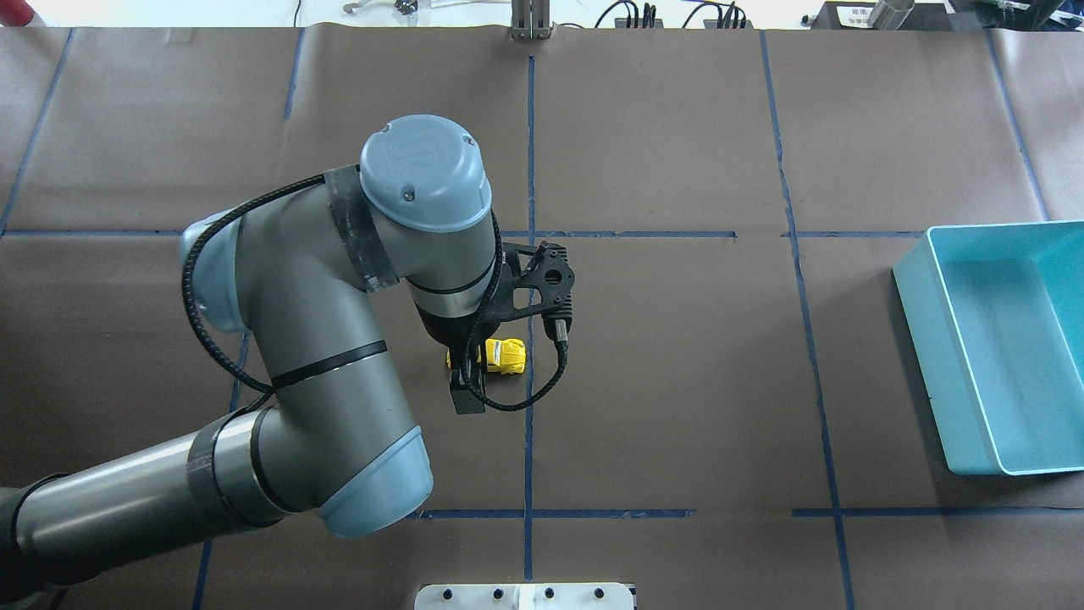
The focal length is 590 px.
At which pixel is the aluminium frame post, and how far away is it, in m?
(529, 19), 0.991 m
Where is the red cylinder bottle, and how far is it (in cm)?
(13, 13), 114.1 cm
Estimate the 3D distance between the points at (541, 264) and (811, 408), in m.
0.509
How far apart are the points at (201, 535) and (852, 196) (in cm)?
94.6
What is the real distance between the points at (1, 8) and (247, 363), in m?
0.949
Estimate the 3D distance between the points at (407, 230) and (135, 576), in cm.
65.9
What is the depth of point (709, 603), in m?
0.722
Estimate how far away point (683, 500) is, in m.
0.764
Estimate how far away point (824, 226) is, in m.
0.905
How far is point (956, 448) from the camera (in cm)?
76.5
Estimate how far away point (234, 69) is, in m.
1.001
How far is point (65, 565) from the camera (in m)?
0.402
